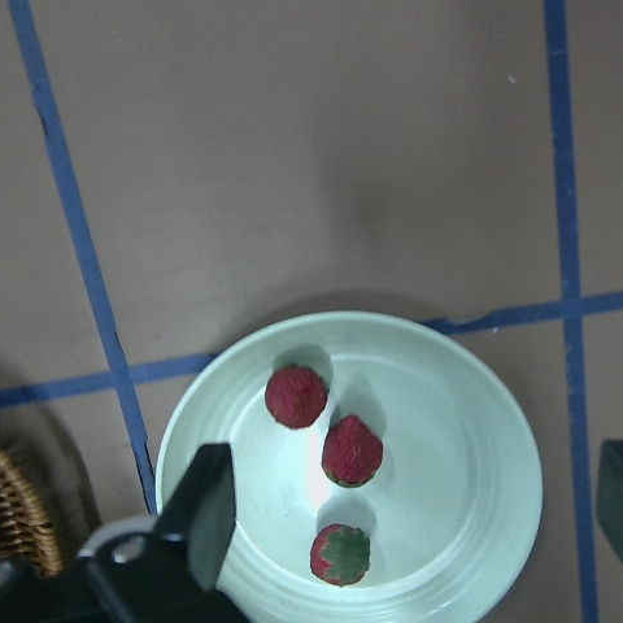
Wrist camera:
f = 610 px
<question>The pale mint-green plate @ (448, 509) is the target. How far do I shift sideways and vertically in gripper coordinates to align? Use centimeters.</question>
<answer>2.7 centimeters right, 10.3 centimeters down.</answer>
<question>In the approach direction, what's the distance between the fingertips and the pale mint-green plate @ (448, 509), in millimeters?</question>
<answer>153 millimeters.</answer>
